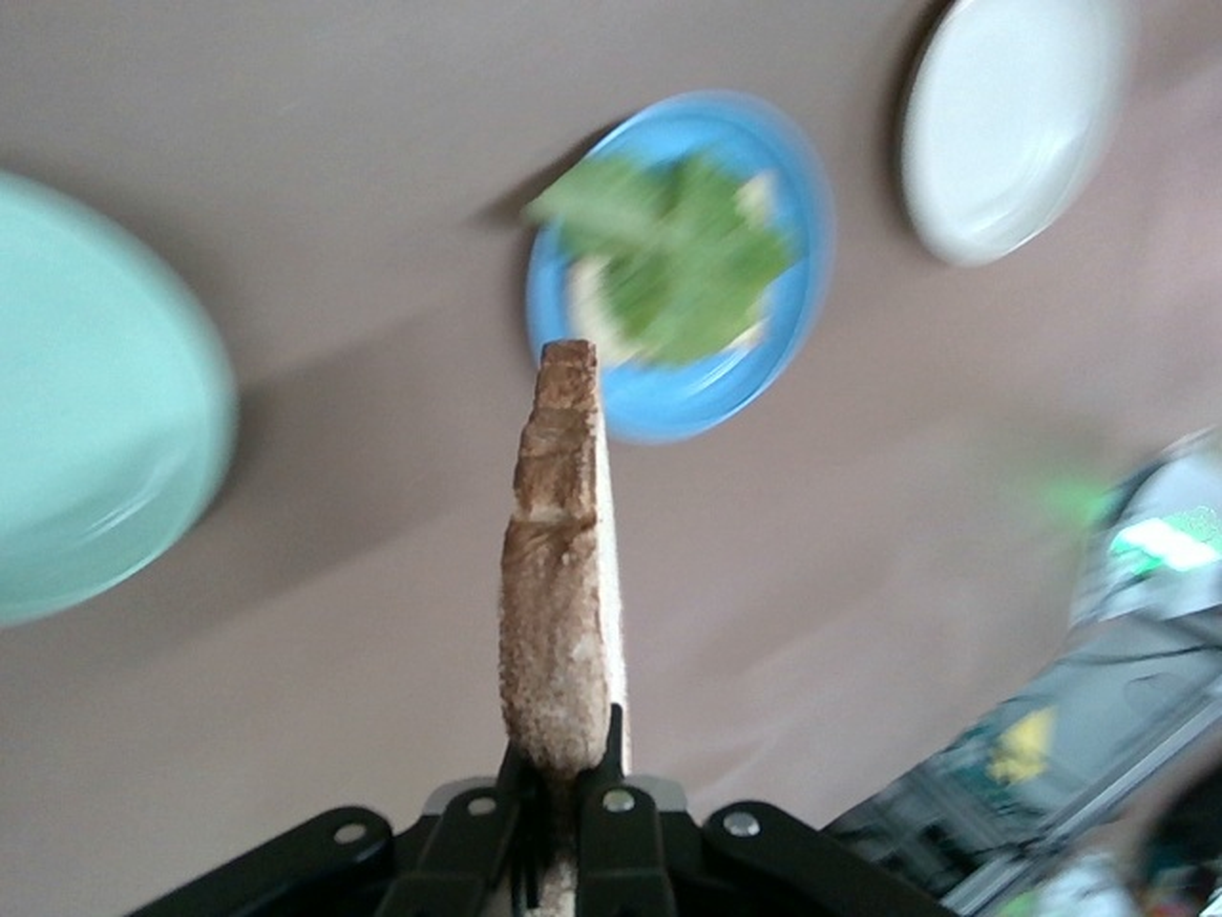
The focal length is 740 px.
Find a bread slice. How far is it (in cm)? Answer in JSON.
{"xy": [562, 640], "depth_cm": 12.5}
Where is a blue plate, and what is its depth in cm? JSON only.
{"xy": [652, 402], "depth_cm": 48.0}
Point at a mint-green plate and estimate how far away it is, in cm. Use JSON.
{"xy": [117, 383], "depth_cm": 33.8}
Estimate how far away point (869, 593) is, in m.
0.712
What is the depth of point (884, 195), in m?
0.519
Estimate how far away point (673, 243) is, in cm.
41.4
